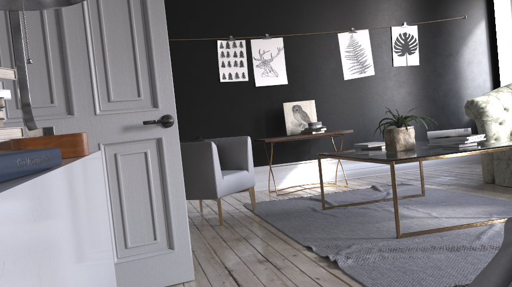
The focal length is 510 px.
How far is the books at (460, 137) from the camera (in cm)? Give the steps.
Opposite edges: (429, 139), (485, 137)
True size ≈ 44.4 cm
Size in pixels = √((485 - 429)² + (139 - 137)²) = 56 px
Depth = focal length · true size / size in pixels = 510 · 44.4 / 56 = 404.4 cm
